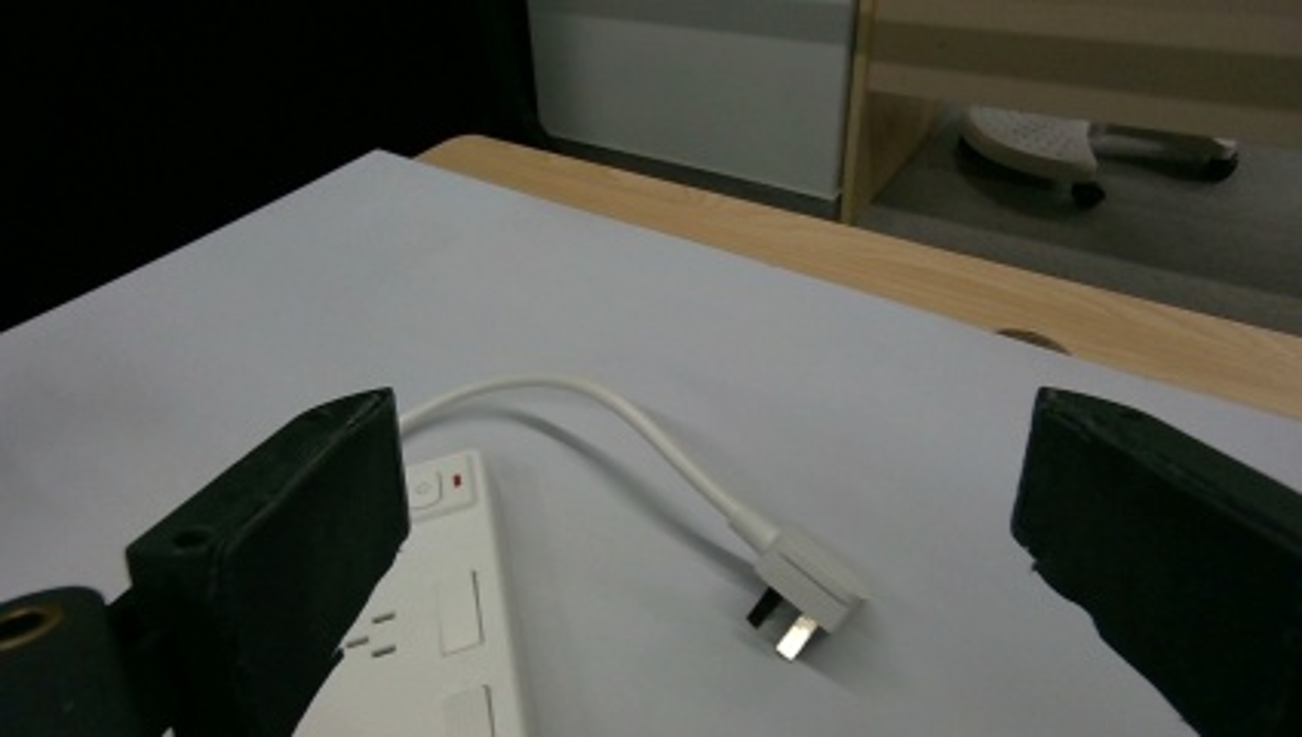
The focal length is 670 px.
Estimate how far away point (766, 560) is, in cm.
22.6
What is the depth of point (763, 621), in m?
0.234
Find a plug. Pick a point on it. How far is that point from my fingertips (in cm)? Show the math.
Where the fingertips would meet: at (702, 407), depth ≈ 11.2 cm
Plug: at (815, 591), depth ≈ 21.6 cm
Ahead = object depth − fingertip depth = 21.6 − 11.2 = 10.4 cm
Right of the fingertips ≈ 4.5 cm
Down from the fingertips ≈ 6.6 cm
Total distance = √(ahead² + right² + down²) = √(10.4² + 4.5² + 6.6²) = 13.1 cm
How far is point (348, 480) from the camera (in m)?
0.079
